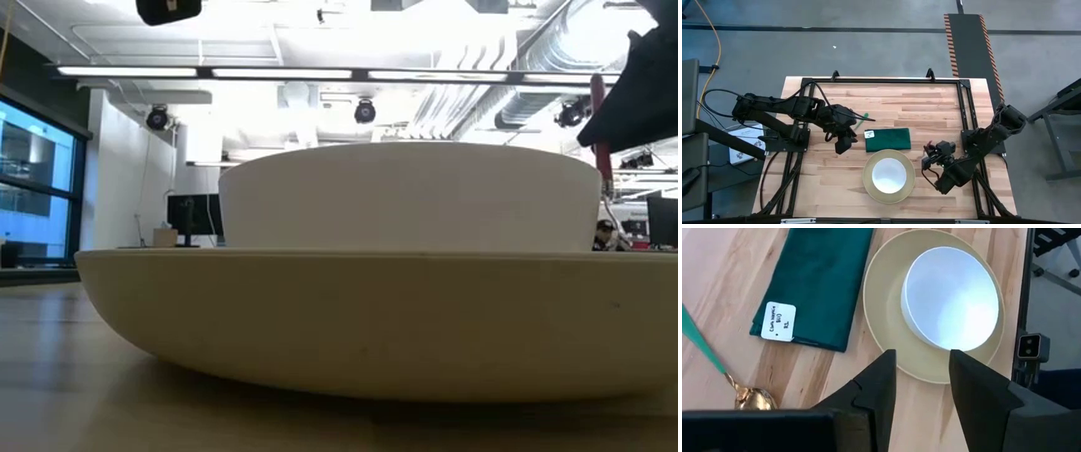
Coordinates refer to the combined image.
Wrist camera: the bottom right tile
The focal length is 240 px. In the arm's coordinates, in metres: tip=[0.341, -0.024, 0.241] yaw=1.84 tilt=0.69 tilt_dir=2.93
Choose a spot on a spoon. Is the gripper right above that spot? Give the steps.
Spoon: at (697, 338)
Spot straight below the gripper: (849, 375)
Error right in the image ~ -0.182 m
Error up in the image ~ 0.041 m
Image right, in the arm's axes = (cos(yaw), sin(yaw)) = (cos(1.84), sin(1.84)) = (-0.266, 0.964)
Image up, in the arm's axes = (-sin(yaw), cos(yaw)) = (-0.964, -0.266)
Move = error right * image right + error up * image up = -0.182 * (-0.266, 0.964) + 0.041 * (-0.964, -0.266) = (0.009, -0.186) m
Goal = tip + move = (0.341, -0.024) + (0.009, -0.186) = (0.350, -0.210) m
Distance to move = sqrt(0.009**2 + (-0.186)**2) = 0.186 m
Lined up (within 0.02 m)? 0.186 >= 0.02, so no
